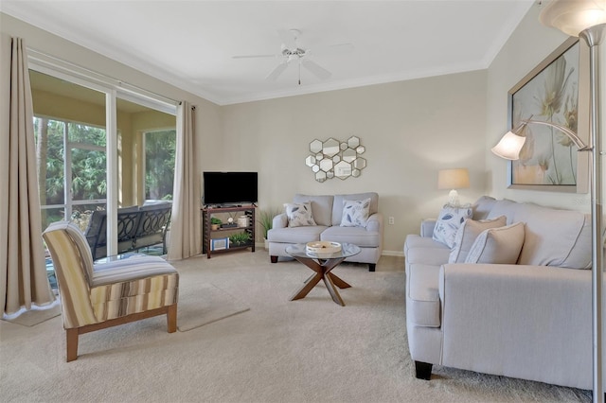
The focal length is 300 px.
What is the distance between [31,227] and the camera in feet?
8.45

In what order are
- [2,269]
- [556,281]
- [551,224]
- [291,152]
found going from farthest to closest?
[291,152], [2,269], [551,224], [556,281]

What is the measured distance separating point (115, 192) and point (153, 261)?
1716 millimetres

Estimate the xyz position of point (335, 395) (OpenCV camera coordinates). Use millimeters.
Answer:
(163, 974, 1491)

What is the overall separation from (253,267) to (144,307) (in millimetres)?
1881

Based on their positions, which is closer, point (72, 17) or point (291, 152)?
point (72, 17)

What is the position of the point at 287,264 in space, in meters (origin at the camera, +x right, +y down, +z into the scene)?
(-0.21, 0.84, 3.99)

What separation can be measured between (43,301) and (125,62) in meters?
2.73

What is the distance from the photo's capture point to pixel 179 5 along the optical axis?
8.51ft

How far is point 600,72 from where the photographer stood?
5.59ft

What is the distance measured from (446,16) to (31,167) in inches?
157

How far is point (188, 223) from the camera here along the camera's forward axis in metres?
4.49

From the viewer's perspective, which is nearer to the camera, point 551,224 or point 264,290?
point 551,224

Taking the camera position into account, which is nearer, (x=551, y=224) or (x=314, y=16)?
(x=551, y=224)

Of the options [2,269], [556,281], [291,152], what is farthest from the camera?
[291,152]

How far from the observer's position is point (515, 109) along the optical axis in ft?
9.39

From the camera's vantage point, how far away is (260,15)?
277cm

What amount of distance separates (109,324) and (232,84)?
3762mm

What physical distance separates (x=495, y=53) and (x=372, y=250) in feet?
8.94

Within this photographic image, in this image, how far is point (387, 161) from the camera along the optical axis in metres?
4.44

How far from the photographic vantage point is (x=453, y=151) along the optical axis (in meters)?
4.09

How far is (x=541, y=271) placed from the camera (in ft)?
4.74

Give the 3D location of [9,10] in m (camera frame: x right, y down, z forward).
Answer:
(-2.48, -1.62, 2.52)
